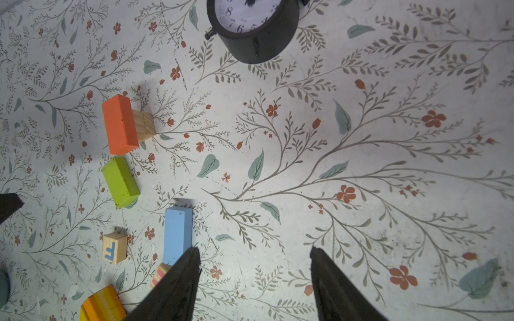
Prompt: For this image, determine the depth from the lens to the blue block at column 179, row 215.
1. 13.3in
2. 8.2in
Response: 2

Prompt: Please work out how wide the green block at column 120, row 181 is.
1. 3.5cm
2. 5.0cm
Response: 1

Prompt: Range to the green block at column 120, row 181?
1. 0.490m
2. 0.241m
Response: 2

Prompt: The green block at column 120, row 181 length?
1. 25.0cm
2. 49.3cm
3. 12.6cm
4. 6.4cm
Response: 4

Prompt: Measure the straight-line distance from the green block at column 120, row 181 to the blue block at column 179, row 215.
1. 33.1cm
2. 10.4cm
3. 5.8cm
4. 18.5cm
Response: 2

